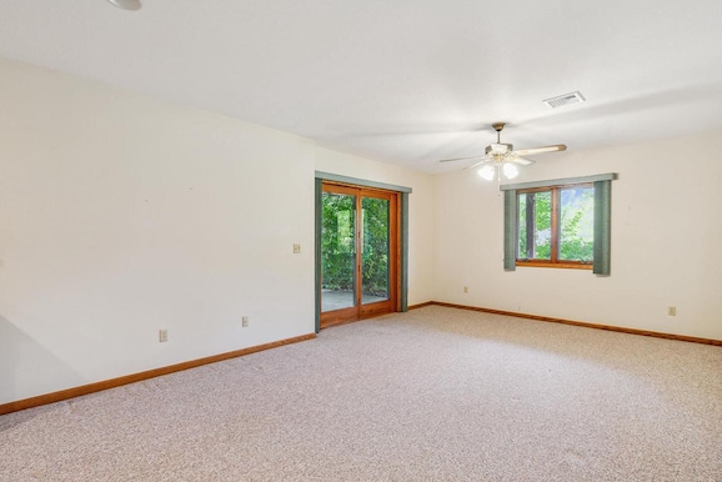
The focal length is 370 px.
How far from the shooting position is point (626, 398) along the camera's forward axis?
2.82m

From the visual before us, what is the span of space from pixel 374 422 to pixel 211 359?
1950 mm

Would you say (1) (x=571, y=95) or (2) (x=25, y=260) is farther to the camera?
(1) (x=571, y=95)

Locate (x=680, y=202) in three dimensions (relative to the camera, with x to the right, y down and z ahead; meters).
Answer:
(3.78, -0.45, 4.46)

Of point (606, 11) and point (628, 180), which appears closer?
point (606, 11)

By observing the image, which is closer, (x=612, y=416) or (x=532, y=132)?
(x=612, y=416)

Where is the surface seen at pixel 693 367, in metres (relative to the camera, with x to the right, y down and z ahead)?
(3.12, 1.19, 3.52)

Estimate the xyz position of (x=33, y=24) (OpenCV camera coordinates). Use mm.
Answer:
(-1915, -1264, 2097)

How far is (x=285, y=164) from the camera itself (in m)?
4.25

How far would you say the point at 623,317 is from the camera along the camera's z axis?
484 cm

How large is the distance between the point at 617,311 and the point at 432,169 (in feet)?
10.9

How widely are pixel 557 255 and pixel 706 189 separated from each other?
1755mm

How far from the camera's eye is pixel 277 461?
1998 millimetres

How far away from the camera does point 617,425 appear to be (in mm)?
2430

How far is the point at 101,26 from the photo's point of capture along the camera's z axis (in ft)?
6.99

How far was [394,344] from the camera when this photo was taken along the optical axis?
14.1ft

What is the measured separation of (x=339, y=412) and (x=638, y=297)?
4.29m

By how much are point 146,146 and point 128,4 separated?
4.72 feet

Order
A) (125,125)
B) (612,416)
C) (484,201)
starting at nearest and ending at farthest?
(612,416)
(125,125)
(484,201)

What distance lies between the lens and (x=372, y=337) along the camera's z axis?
4.56m

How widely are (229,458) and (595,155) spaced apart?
5.45 metres

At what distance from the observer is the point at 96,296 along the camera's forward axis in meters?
2.88

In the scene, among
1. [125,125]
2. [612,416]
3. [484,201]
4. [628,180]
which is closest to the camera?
[612,416]
